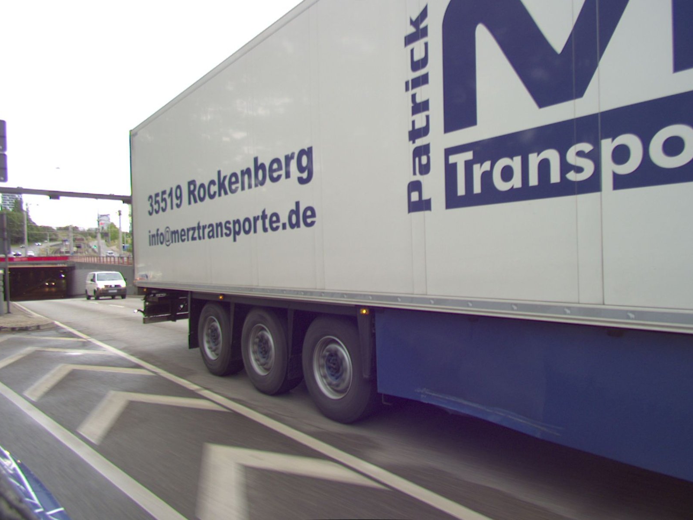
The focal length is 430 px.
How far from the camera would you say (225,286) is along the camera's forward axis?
5.51m

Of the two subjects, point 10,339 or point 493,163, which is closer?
point 493,163

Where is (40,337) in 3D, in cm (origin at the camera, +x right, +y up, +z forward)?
(-695, -170, 1011)

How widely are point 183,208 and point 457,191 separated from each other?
4716 millimetres

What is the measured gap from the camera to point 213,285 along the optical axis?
5725 mm

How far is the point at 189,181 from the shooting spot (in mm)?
6259

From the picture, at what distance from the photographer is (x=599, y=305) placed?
224cm

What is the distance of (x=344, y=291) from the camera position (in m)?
3.80

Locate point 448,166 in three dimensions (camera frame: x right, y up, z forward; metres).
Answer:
(0.71, 0.63, 2.98)

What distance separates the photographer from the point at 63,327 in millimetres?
12005

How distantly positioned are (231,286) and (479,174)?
3.54 m

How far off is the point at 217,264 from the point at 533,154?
4296 millimetres

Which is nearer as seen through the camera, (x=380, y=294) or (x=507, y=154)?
(x=507, y=154)

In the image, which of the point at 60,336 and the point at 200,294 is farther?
the point at 60,336

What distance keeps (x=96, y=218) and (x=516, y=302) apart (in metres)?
89.2

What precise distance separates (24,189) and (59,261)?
62931 mm

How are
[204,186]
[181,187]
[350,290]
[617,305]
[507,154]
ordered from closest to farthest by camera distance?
[617,305], [507,154], [350,290], [204,186], [181,187]

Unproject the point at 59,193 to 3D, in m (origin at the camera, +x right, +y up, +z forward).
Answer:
(-14.75, 3.34, 22.82)

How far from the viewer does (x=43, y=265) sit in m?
63.2

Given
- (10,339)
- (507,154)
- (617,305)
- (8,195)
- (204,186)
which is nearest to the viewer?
(617,305)

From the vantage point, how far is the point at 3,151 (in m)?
21.9

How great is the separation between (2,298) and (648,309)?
61.1ft

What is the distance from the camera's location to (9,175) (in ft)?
72.7
